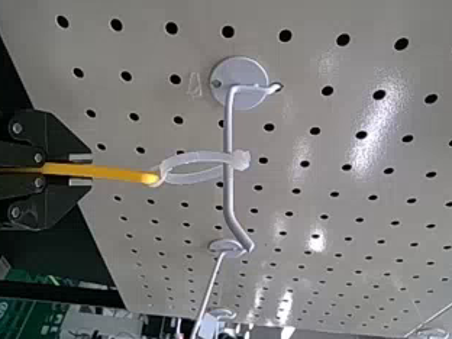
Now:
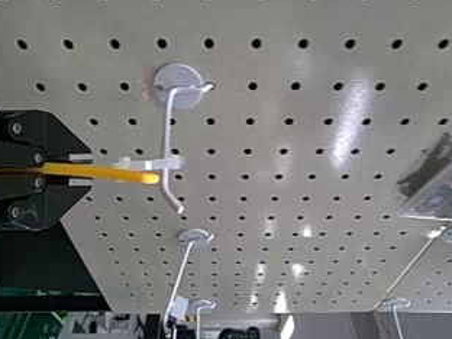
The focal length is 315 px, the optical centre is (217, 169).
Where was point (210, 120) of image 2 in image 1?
[269, 126]
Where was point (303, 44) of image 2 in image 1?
[402, 44]
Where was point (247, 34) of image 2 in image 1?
[333, 28]
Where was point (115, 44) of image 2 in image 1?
[171, 28]
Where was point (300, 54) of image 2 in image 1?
[395, 56]
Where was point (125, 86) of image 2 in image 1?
[176, 78]
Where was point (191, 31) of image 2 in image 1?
[267, 19]
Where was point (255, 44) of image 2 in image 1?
[342, 40]
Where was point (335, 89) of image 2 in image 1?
[427, 101]
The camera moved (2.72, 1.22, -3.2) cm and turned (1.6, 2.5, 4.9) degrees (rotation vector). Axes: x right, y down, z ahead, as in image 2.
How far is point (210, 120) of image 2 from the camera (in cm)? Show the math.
Match in image 1: (269, 126)
Lens distortion: small
Corrected for the turn = (269, 126) rotated by (-1.6, -2.5, -4.9) degrees = (251, 131)
Parallax in x = 251 - 210 = 41 px
Pixels from centre = 251 - 217 = 34 px
Depth = (focal length * move right - pixels from centre * move ahead) / parallax = (315 * 2.72 - 34 * (-3.2)) / 41 = (856.8 - (-108.8)) / 41 = 965.6 / 41 = 23.6 cm
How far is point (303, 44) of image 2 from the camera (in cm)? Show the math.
Match in image 1: (402, 44)
Lens distortion: small
Corrected for the turn = (402, 44) rotated by (-1.6, -2.5, -4.9) degrees = (372, 43)
Parallax in x = 372 - 303 = 69 px
Pixels from centre = 372 - 217 = 155 px
Depth = (focal length * move right - pixels from centre * move ahead) / parallax = (315 * 2.72 - 155 * (-3.2)) / 69 = (856.8 - (-496)) / 69 = 1352.8 / 69 = 19.6 cm
